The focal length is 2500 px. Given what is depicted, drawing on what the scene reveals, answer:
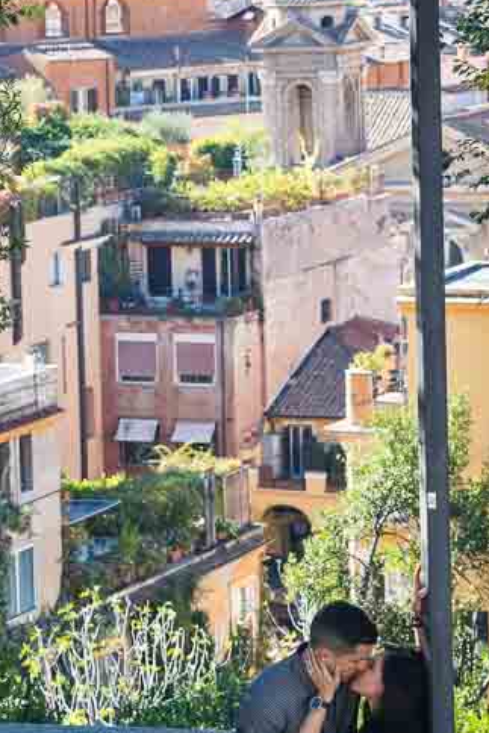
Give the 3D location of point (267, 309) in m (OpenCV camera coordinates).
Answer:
(0.59, -1.48, 65.34)

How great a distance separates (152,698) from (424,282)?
827cm

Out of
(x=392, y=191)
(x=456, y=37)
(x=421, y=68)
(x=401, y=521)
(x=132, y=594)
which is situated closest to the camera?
(x=421, y=68)

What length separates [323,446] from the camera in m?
59.9

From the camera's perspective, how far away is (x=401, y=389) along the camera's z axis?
52.3m

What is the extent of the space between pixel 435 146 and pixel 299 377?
57496 mm

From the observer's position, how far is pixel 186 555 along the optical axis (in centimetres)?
4817

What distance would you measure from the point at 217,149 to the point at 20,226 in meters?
64.3

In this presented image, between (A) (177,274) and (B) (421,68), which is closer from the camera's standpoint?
(B) (421,68)

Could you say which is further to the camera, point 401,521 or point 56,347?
point 56,347

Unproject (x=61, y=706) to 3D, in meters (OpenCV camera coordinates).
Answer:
(-1.00, 1.85, 13.55)

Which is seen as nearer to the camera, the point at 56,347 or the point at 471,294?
the point at 471,294

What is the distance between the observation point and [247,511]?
55.0 meters

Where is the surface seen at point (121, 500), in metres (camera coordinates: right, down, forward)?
(-2.36, 2.58, 48.12)

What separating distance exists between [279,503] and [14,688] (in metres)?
45.7

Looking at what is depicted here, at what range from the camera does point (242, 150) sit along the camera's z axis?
3131 inches

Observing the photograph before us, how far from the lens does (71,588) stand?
44596 millimetres

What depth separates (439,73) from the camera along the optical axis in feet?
20.6

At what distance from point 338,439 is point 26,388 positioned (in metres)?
17.0

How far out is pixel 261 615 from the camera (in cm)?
4317

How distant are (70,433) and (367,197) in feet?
49.1

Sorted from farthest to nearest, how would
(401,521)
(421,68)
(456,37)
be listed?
(401,521)
(456,37)
(421,68)

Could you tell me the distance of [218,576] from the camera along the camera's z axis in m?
48.2
